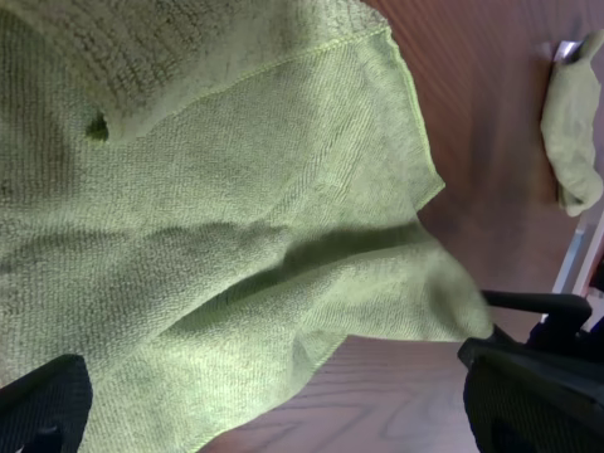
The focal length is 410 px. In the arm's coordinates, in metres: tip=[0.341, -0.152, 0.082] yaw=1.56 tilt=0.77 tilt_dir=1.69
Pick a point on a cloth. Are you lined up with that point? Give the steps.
Cloth: pixel (200, 180)
Spot straight below the gripper: (109, 255)
Offset right in the picture ≈ 0.042 m
Offset up in the picture ≈ 0.022 m
Picture right, in the arm's axes = (cos(yaw), sin(yaw)) = (cos(1.56), sin(1.56)) = (0.011, 1.000)
Picture up, in the arm's axes = (-sin(yaw), cos(yaw)) = (-1.000, 0.011)
Move = offset right × picture right + offset up × picture up = 0.042 × (0.011, 1.000) + 0.022 × (-1.000, 0.011) = (-0.022, 0.042) m
New position = tip + move = (0.341, -0.152) + (-0.022, 0.042) = (0.319, -0.110) m
Length of the move = √((-0.022)² + 0.042²) = 0.047 m
Lined up (within 0.02 m)? 0.047 ≥ 0.02, so no
